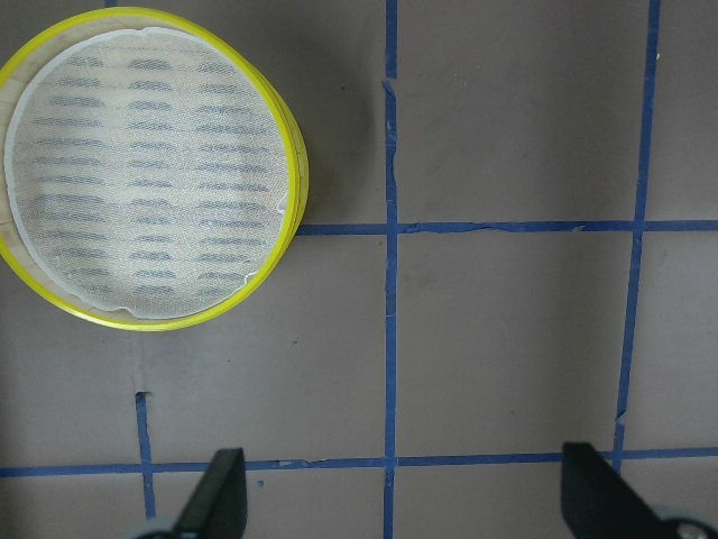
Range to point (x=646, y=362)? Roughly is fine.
52 centimeters
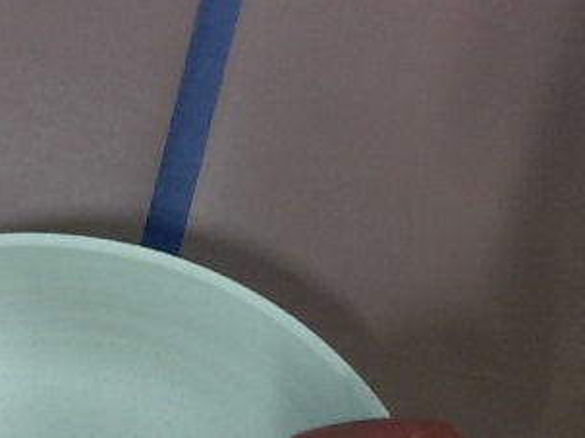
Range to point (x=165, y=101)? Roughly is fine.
23 centimeters
